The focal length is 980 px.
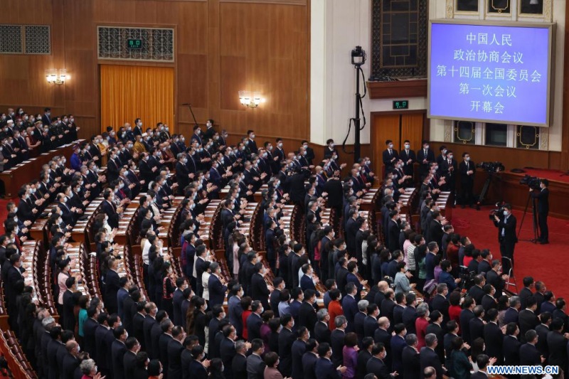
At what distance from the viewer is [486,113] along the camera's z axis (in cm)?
2375

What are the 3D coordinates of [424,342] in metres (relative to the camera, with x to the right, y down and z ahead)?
(1.75, 1.90, 12.14)

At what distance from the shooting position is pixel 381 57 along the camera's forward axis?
2455 cm

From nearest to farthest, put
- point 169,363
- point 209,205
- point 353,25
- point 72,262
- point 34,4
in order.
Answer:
point 169,363 < point 72,262 < point 209,205 < point 353,25 < point 34,4

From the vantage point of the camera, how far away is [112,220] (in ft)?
58.7

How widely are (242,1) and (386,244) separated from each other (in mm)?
9818

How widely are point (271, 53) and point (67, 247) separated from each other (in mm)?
10773

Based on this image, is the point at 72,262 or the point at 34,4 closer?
the point at 72,262

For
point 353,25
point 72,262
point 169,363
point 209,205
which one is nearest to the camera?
point 169,363

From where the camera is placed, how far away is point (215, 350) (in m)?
12.0

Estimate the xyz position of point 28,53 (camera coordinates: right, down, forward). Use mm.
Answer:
(-7660, -4070, 29219)

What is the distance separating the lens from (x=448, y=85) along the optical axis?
24.1 m

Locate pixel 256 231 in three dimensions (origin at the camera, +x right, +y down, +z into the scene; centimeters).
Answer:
(-54, 81, 1877)

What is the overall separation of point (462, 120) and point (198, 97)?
7475 mm

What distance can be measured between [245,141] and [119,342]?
1275 centimetres

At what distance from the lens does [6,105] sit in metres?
29.7

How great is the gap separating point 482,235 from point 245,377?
10.7 m

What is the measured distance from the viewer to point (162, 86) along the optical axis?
27.9m

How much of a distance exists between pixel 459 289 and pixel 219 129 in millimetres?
13121

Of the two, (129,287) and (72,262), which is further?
(72,262)

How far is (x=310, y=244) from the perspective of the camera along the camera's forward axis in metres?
17.1

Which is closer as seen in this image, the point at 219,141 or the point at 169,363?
the point at 169,363

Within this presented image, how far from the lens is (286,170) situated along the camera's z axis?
2159 cm
